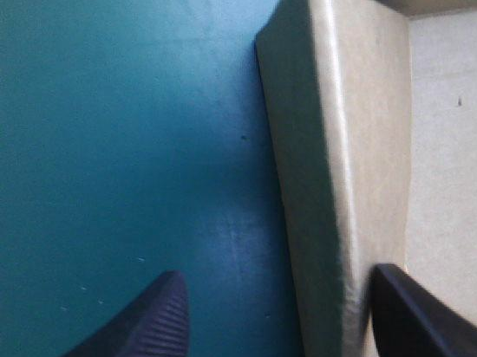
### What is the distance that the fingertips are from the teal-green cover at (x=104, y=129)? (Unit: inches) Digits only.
4.6

